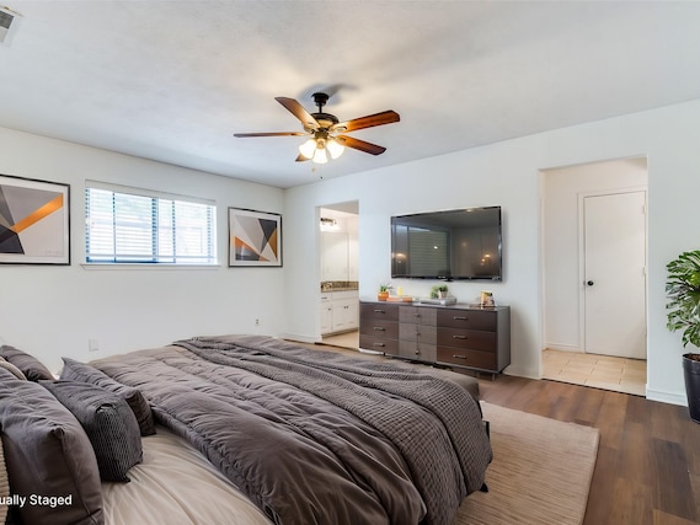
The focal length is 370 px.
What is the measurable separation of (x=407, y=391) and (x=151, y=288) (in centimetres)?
392

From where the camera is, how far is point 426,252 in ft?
15.2

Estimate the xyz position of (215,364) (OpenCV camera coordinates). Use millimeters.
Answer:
(-813, 620, 2226)

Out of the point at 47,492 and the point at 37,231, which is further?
the point at 37,231

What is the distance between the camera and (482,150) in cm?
418

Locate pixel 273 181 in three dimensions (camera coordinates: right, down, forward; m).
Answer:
(-1.18, -1.26, 5.68)

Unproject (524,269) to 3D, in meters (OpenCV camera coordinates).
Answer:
(1.88, 0.08, 3.92)

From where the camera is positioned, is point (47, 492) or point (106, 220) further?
point (106, 220)

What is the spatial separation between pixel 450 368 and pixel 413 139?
2.60m

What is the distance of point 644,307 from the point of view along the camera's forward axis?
4.55 m

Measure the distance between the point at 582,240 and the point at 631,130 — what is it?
1.95m

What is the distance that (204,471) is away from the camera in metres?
1.14

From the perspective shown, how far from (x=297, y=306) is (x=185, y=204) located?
2.30 m

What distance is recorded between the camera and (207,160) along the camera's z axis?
4578 mm

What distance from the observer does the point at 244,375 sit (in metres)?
1.91

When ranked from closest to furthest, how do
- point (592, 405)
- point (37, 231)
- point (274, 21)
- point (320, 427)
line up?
point (320, 427) < point (274, 21) < point (592, 405) < point (37, 231)

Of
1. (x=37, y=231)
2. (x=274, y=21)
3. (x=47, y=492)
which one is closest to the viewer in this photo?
(x=47, y=492)

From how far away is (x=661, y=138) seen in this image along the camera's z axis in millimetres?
3174

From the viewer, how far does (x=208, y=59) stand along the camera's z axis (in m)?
2.40

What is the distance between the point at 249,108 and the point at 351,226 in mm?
4742

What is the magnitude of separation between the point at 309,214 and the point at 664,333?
15.0 feet

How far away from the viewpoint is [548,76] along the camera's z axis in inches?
104
